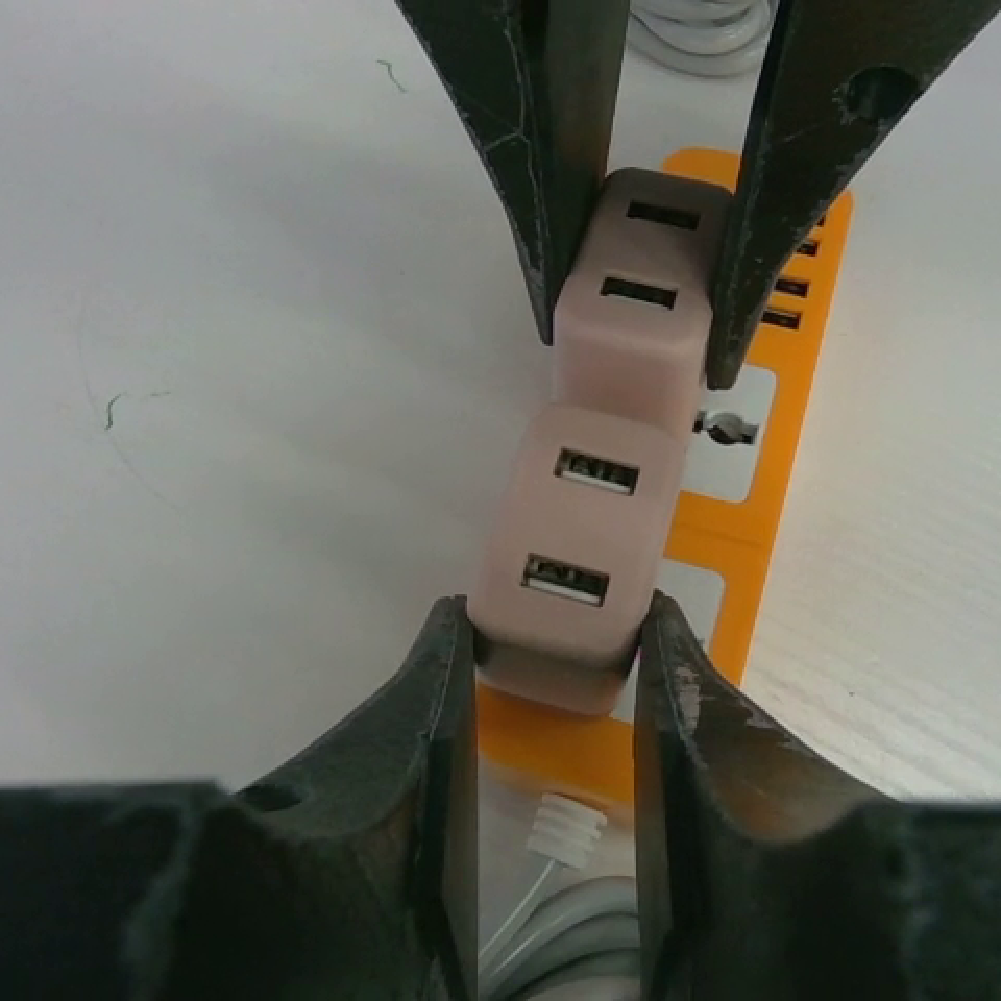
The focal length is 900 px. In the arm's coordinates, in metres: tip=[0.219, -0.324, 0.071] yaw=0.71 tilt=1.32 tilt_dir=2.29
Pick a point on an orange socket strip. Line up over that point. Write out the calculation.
Orange socket strip: pixel (566, 749)
Spot straight below the gripper: (565, 616)
Error right in the picture ≈ -0.002 m
Error up in the picture ≈ -0.017 m
Picture right, in the arm's axes = (cos(yaw), sin(yaw)) = (cos(0.71), sin(0.71)) = (0.758, 0.652)
Picture up, in the arm's axes = (-sin(yaw), cos(yaw)) = (-0.652, 0.758)
Move = error right · picture right + error up · picture up = -0.002 · (0.758, 0.652) + (-0.017) · (-0.652, 0.758) = (0.010, -0.014) m
New position = tip + move = (0.219, -0.324) + (0.010, -0.014) = (0.229, -0.338) m
Distance to move = √(0.010² + (-0.014)²) = 0.017 m
Lined up to begin with (within 0.02 m)? 0.017 < 0.02, so yes
